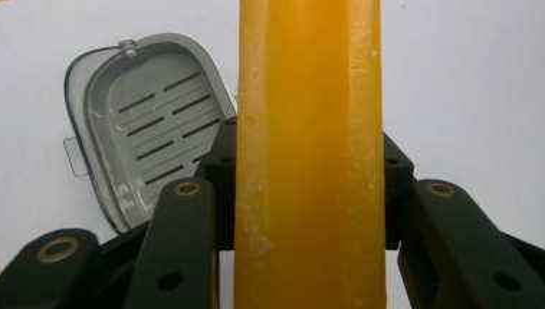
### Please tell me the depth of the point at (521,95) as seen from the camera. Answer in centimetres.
27.0 centimetres.

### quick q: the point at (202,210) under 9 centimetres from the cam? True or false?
True.

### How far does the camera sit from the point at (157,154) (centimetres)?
18.9 centimetres.

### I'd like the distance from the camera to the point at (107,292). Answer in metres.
0.063 metres.

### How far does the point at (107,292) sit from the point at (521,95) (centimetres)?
33.6 centimetres.

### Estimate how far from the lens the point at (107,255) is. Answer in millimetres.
69 millimetres.

